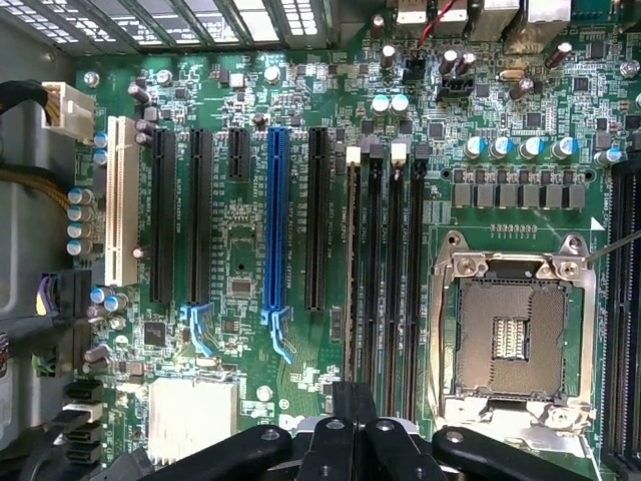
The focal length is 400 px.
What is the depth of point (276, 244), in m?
0.20
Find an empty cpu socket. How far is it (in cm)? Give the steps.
Location: (514, 335)
Opposite edges: (509, 396), (514, 280)
Size in pixels = sqrt((514 - 509)^2 + (396 - 280)^2) = 116 px
True size ≈ 5.7 cm
Depth = focal length * true size / size in pixels = 400 * 5.7 / 116 = 19.7 cm
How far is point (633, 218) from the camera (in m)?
0.18
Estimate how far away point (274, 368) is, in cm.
20.6
